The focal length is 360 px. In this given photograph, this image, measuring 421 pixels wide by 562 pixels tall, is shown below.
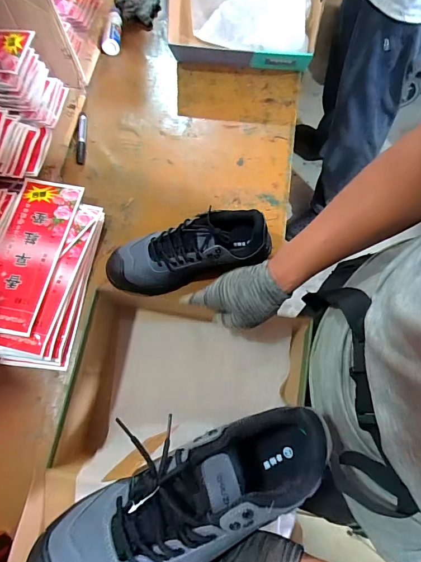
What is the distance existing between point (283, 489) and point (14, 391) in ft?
1.65

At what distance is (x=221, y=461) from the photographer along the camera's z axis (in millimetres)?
328

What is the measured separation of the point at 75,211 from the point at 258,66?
0.56 meters

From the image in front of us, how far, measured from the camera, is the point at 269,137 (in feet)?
2.68

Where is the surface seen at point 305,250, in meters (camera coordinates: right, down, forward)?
(0.115, -0.037, 0.436)

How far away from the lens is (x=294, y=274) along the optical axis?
0.45 meters

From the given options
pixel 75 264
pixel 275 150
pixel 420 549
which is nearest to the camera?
pixel 420 549

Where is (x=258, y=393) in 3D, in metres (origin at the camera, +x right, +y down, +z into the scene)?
(0.078, 0.184, 0.592)

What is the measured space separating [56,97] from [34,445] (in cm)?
74.7

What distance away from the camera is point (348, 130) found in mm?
1103

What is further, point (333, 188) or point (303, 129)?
point (303, 129)

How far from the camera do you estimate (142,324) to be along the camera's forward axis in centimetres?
61.7

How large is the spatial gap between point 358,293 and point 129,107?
74.1 centimetres

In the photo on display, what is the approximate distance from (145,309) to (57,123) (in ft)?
1.68

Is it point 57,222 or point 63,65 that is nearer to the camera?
point 57,222

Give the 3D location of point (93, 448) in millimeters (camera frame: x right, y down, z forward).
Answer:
(-179, 257, 556)

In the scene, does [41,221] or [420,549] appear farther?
[41,221]

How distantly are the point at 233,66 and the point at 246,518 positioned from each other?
0.93 m

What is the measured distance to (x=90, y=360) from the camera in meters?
0.58

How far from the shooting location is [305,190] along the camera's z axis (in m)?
1.71

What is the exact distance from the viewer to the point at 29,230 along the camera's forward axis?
67.6 cm

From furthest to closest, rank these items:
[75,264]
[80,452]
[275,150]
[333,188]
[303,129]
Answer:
[303,129] → [333,188] → [275,150] → [75,264] → [80,452]

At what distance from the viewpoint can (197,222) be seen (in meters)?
0.62
